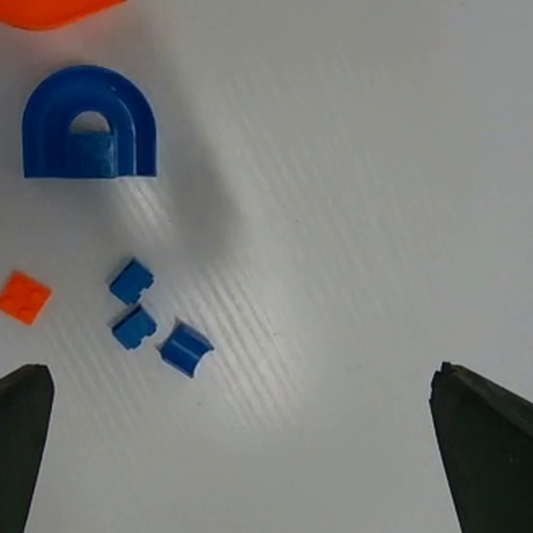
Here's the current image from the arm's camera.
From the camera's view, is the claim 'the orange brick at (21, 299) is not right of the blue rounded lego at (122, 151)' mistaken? no
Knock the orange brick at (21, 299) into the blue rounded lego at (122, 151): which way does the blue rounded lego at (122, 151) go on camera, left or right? right
